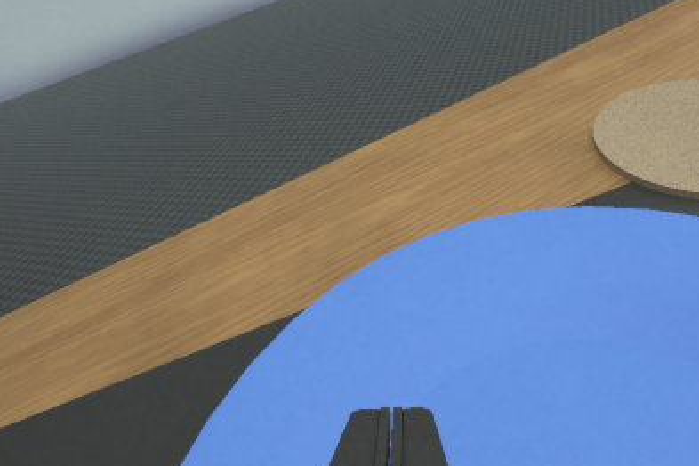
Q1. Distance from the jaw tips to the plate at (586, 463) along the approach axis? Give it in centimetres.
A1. ~2.4 centimetres

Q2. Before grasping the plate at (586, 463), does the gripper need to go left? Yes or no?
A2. no

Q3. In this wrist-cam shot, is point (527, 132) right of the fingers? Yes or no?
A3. yes

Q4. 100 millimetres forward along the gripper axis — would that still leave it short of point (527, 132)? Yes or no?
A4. yes

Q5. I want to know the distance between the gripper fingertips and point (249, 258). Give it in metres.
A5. ~0.157 metres

